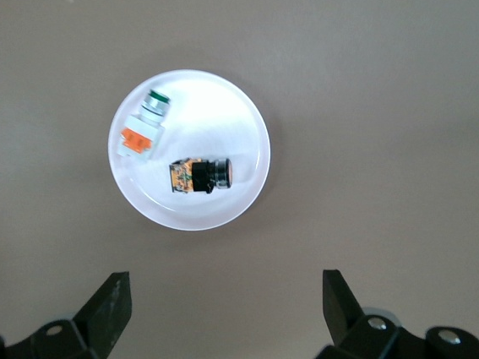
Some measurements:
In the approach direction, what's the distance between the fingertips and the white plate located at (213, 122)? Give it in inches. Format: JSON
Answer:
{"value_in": 8.9}
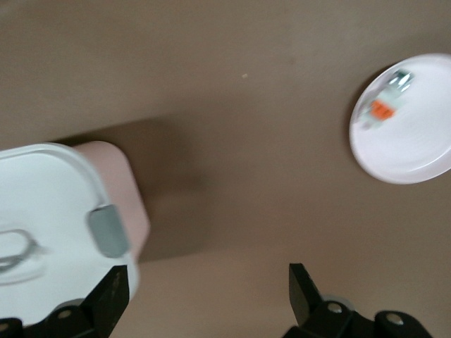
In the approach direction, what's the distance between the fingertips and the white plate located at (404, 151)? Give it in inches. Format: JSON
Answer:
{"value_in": 10.4}
